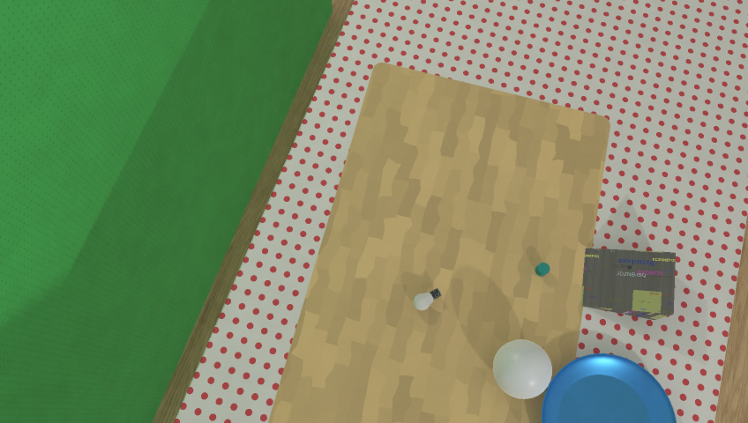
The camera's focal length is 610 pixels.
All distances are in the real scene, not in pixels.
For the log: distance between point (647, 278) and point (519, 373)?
20.9 cm

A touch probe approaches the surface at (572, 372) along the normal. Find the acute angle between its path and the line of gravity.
29°

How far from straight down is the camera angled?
18°

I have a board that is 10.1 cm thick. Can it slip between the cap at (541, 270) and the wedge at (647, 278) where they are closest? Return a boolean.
false

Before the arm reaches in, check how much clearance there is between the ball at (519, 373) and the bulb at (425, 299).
9.3 cm

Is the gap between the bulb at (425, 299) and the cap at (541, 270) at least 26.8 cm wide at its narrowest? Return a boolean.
false

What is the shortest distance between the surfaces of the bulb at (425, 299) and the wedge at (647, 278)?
17.6 cm

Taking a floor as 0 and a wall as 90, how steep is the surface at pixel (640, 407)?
1°

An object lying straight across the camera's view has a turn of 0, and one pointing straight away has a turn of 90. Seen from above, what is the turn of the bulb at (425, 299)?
30°

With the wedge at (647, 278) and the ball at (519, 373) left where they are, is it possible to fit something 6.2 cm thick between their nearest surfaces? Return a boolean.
true

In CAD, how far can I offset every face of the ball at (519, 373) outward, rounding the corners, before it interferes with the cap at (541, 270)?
9.2 cm

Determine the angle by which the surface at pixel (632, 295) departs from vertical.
63°

